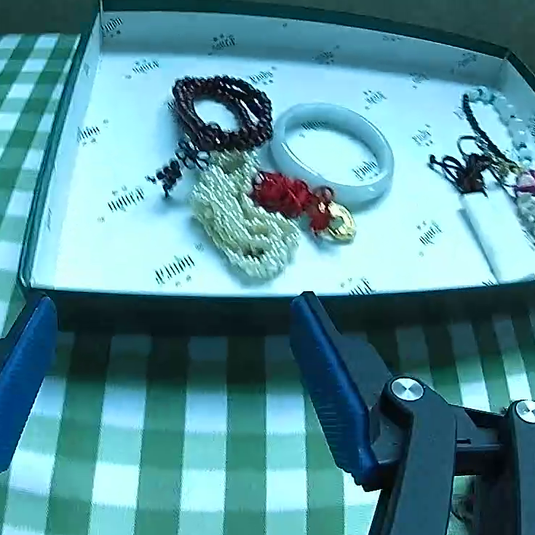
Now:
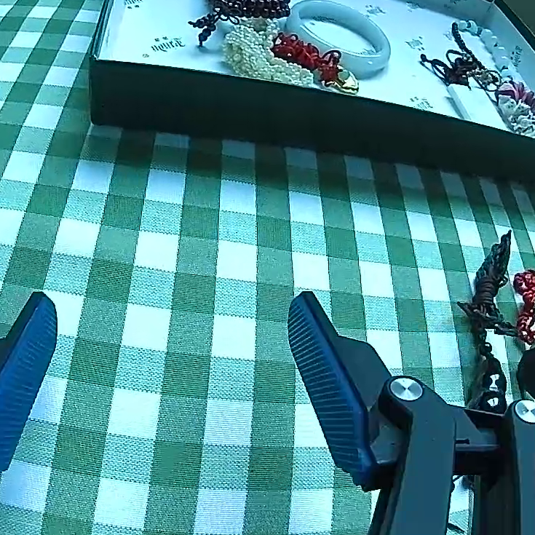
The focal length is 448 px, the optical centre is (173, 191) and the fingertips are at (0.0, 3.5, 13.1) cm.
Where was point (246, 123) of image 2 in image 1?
[217, 317]
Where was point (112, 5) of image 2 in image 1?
[58, 148]
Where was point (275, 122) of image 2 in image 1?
[252, 314]
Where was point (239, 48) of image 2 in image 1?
[210, 205]
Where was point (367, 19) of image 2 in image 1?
[365, 120]
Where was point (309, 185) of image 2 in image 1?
[291, 383]
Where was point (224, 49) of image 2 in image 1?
[193, 203]
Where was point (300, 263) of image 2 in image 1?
[274, 485]
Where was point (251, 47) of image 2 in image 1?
[224, 204]
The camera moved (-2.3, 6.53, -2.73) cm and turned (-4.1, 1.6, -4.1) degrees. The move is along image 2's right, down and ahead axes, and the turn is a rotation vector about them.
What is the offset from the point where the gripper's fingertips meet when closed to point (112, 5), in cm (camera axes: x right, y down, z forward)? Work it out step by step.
Match in image 1: (58, 148)
Lens distortion: too large to triangulate
Depth by eye ≈ 20.2 cm
Right of the camera ≈ -3.0 cm
Down from the camera ≈ -9.0 cm
From the fingertips = (right, down, depth) − fingertips = (-3.0, -9.0, 20.2) − (0.0, 3.5, 13.1) = (-3.0, -12.5, 7.1) cm
Is that point where the fingertips would close? no
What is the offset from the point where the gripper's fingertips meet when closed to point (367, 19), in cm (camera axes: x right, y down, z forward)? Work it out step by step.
Match in image 1: (365, 120)
Lens distortion: too large to triangulate
Depth by eye ≈ 26.1 cm
Right of the camera ≈ 12.8 cm
Down from the camera ≈ -11.4 cm
From the fingertips = (right, down, depth) − fingertips = (12.8, -11.4, 26.1) − (0.0, 3.5, 13.1) = (12.8, -14.9, 13.0) cm
Is that point where the fingertips would close? no
